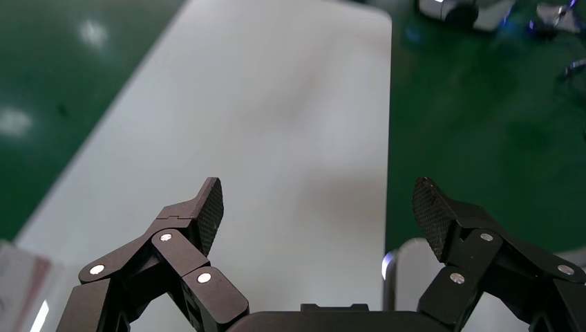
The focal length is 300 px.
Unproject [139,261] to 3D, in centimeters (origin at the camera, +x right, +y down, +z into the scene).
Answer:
(-5.2, 3.1, 10.1)

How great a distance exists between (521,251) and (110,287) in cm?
12.9

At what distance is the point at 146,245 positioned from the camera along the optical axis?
0.106 m

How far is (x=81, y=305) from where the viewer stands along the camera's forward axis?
0.078 m

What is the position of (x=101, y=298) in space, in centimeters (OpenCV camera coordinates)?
(-5.2, 3.5, 8.0)

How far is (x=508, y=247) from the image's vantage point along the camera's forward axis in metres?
0.103

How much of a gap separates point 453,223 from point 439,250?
1.8 cm

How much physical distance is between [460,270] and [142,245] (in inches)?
4.03

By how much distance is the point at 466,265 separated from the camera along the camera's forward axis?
0.089 meters

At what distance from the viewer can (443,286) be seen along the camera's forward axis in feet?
0.267

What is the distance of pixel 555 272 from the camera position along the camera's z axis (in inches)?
3.54

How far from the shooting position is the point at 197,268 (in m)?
0.091

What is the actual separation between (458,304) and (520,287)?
0.038 m

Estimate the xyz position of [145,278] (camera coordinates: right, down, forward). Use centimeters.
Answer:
(-4.9, 3.6, 9.9)

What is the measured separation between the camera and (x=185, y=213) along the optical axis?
12.3cm

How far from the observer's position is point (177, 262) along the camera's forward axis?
93 millimetres
